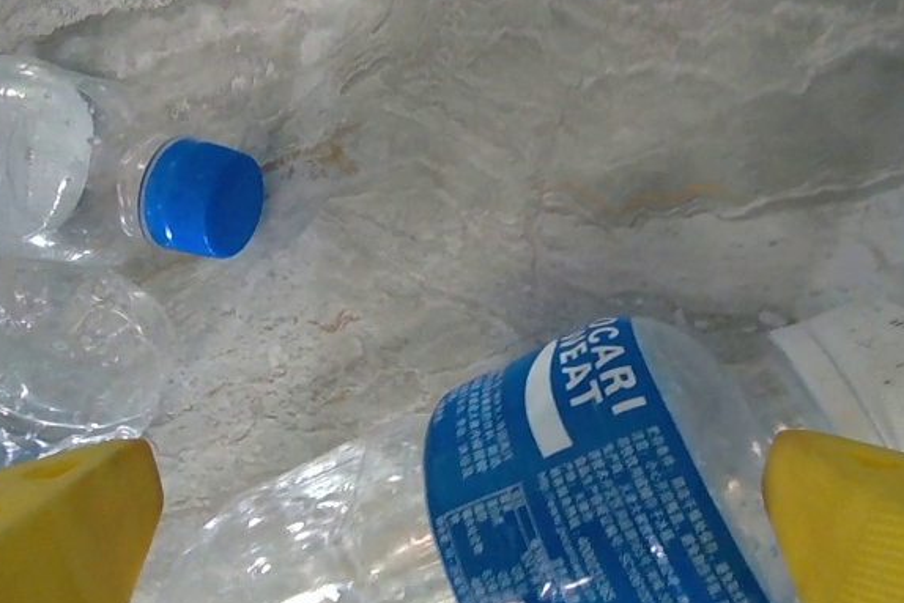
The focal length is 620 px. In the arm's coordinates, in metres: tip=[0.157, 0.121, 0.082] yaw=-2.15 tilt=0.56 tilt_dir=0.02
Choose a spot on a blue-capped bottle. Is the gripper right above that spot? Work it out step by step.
Blue-capped bottle: pixel (57, 175)
Where the gripper would land: (492, 437)
Error right in the image: about -0.115 m
Error up in the image: about 0.053 m
Image right, in the arm's axes = (cos(yaw), sin(yaw)) = (cos(-2.15), sin(-2.15)) = (-0.547, -0.837)
Image up, in the arm's axes = (-sin(yaw), cos(yaw)) = (0.837, -0.547)
Move = error right * image right + error up * image up = -0.115 * (-0.547, -0.837) + 0.053 * (0.837, -0.547) = (0.107, 0.067) m
New position = tip + move = (0.157, 0.121) + (0.107, 0.067) = (0.264, 0.188) m
Distance to move = sqrt(0.107^2 + 0.067^2) = 0.126 m
Lined up (within 0.02 m)? 0.126 >= 0.02, so no
